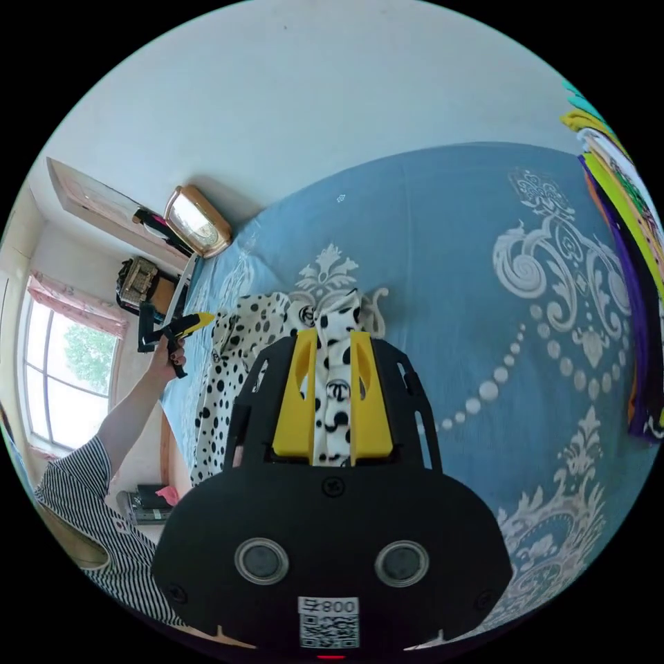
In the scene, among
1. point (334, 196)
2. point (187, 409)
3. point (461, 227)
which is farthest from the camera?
point (187, 409)

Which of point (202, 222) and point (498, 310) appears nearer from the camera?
point (498, 310)

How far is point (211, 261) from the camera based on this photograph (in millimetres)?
1030

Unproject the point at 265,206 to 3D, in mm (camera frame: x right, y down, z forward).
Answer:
(-321, -607, 748)

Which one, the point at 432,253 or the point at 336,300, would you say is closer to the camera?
the point at 432,253

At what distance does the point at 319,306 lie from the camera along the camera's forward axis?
38.7 cm

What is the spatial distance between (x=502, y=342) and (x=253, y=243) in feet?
2.743

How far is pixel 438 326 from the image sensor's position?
249 millimetres

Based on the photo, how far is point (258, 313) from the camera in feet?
1.642

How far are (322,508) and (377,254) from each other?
1.212ft

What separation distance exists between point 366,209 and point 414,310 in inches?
11.01

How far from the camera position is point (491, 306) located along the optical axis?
0.210 metres

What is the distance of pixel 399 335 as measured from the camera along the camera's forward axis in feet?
0.916

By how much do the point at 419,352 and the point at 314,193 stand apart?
23.74 inches

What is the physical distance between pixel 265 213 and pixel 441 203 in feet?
2.415

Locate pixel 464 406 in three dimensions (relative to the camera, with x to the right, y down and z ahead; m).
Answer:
(0.162, 0.086, 0.202)

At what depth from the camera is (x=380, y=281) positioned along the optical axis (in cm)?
32.2

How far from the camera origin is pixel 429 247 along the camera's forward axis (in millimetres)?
282

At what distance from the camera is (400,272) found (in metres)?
0.303

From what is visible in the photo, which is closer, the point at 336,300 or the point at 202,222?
the point at 336,300

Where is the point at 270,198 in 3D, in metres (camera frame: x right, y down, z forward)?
(-0.285, -0.609, 0.694)

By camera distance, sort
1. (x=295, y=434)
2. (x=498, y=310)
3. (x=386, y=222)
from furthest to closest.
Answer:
(x=386, y=222) > (x=498, y=310) > (x=295, y=434)

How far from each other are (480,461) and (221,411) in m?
0.632
